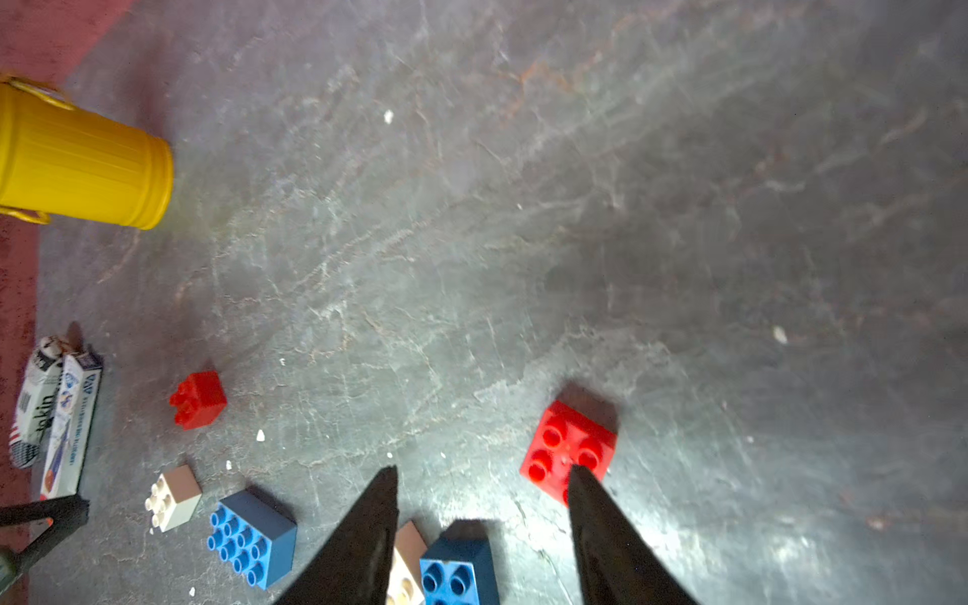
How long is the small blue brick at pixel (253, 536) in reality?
roughly 68 millimeters
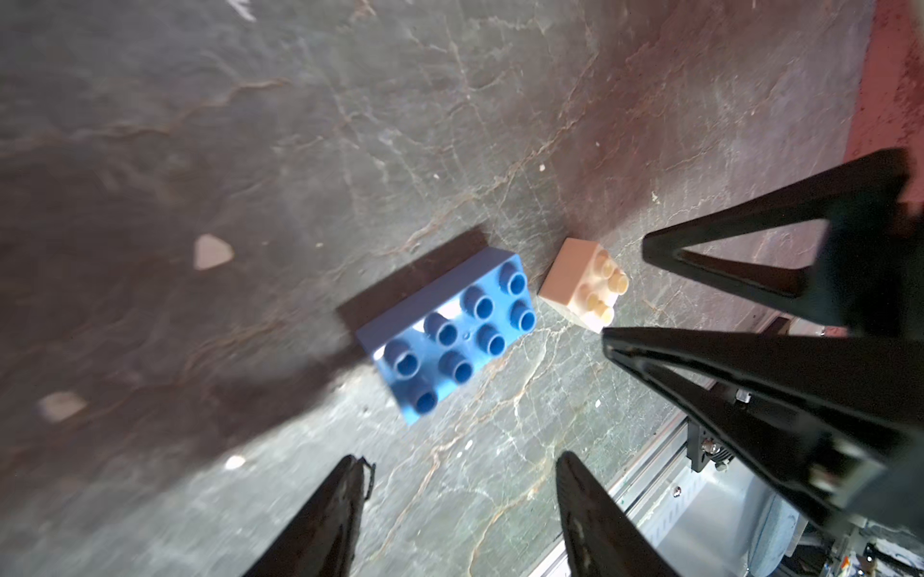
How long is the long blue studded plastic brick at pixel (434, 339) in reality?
roughly 61 millimeters
